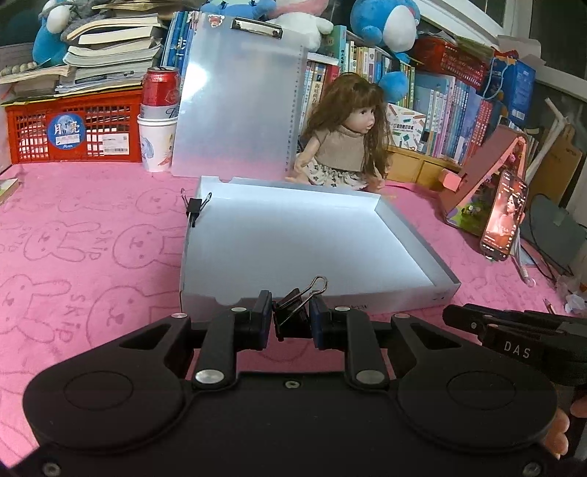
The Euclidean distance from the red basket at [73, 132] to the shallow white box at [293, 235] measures 48.5 cm.
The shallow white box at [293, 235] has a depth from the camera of 34.5 cm.
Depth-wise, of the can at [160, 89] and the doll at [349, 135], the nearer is the can.
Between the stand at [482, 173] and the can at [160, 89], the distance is 59.8 cm.
